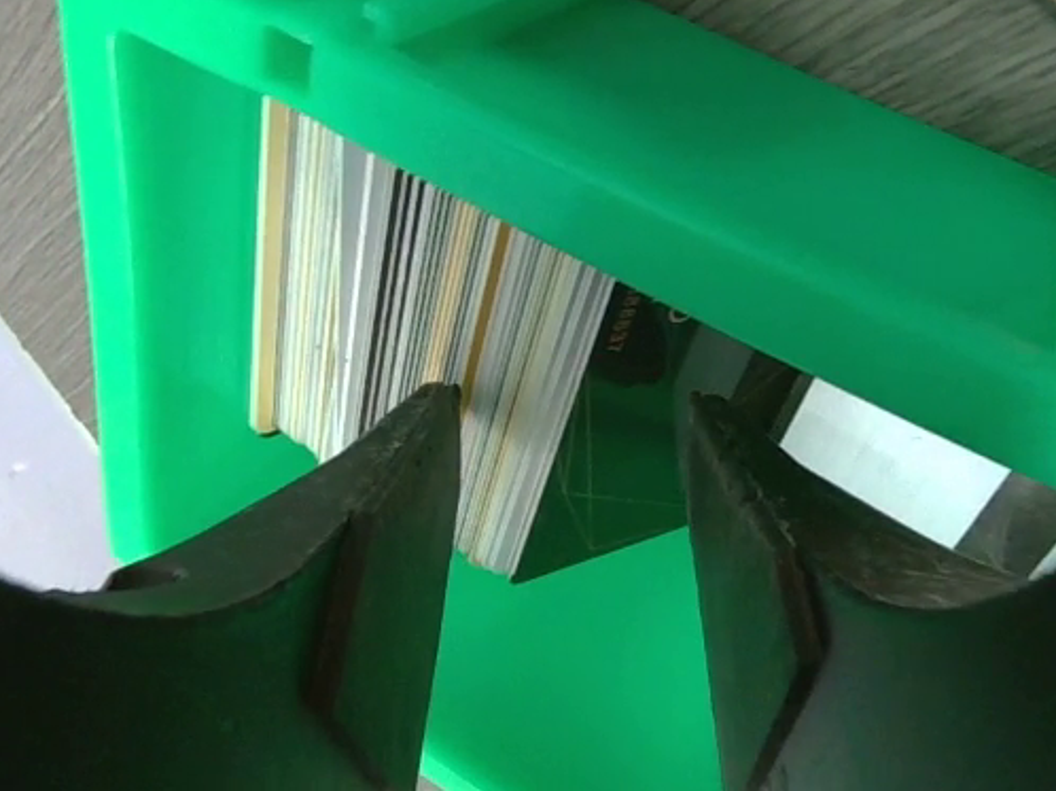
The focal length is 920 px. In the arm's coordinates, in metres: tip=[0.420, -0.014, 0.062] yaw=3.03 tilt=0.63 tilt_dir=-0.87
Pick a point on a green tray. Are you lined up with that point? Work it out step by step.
Green tray: pixel (488, 11)
Spot straight below the gripper: (569, 401)
Gap right in the picture ≈ -0.007 m
Gap up in the picture ≈ 0.063 m
Picture right, in the arm's axes = (cos(yaw), sin(yaw)) = (cos(3.03), sin(3.03)) = (-0.994, 0.111)
Picture up, in the arm's axes = (-sin(yaw), cos(yaw)) = (-0.111, -0.994)
Move = gap right × picture right + gap up × picture up = -0.007 × (-0.994, 0.111) + 0.063 × (-0.111, -0.994) = (0.000, -0.063) m
Goal = tip + move = (0.420, -0.014) + (0.000, -0.063) = (0.420, -0.077) m
Distance to move = √(0.000² + (-0.063)²) = 0.063 m
Lined up (within 0.02 m)? 0.063 ≥ 0.02, so no
